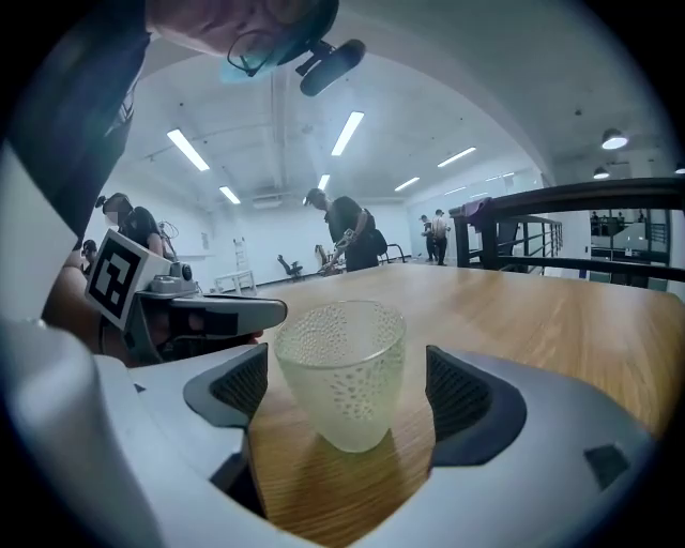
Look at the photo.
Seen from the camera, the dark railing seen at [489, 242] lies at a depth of 0.55 metres.
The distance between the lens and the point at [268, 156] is 3.13 metres.
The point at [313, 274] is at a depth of 5.93 metres.
